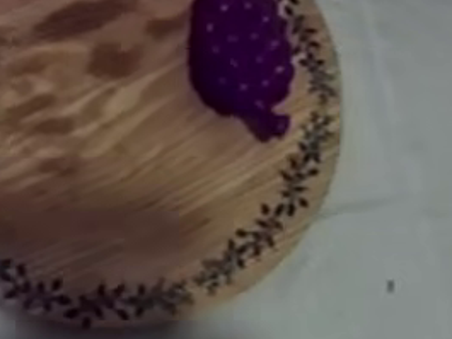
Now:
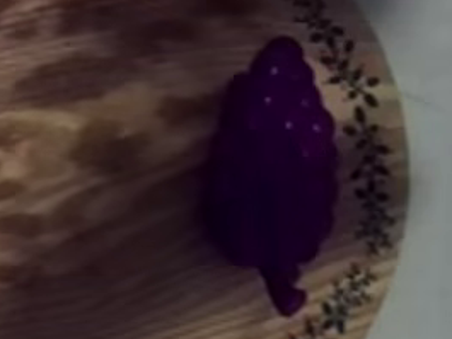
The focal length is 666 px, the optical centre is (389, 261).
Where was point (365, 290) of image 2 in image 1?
[327, 129]
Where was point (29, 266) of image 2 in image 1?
[68, 155]
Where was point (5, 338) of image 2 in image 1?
[56, 215]
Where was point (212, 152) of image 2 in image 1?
[194, 46]
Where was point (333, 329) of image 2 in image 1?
[312, 161]
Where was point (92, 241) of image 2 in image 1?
[115, 127]
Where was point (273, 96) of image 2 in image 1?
out of view
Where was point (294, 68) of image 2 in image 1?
out of view
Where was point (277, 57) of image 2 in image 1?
out of view
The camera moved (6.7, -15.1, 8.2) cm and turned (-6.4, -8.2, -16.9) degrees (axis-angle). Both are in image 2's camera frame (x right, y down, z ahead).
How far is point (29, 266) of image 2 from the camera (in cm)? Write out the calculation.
Match in image 1: (68, 155)
Lens distortion: too large to triangulate
Depth: about 28.6 cm
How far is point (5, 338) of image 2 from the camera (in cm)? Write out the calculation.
Match in image 1: (56, 215)
Lens distortion: too large to triangulate
Depth: about 28.3 cm
